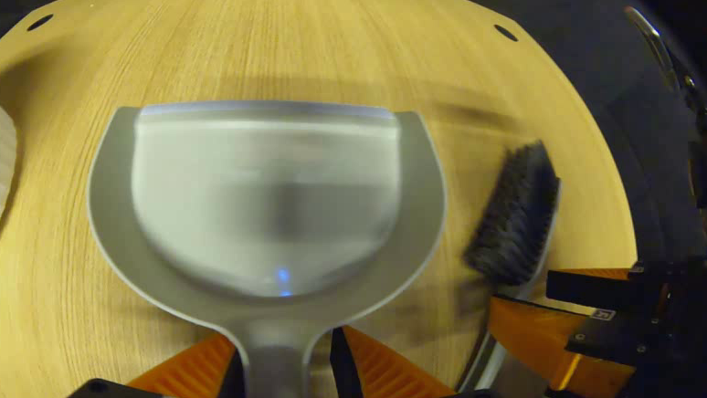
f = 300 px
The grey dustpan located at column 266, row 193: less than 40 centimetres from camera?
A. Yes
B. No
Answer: A
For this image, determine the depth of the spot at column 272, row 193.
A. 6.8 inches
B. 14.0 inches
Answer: A
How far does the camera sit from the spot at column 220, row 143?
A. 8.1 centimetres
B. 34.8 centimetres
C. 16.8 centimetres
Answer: C
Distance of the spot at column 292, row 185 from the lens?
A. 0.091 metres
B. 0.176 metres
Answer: B
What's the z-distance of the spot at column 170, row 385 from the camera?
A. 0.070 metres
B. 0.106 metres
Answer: A
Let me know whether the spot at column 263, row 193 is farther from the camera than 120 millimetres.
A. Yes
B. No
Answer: A
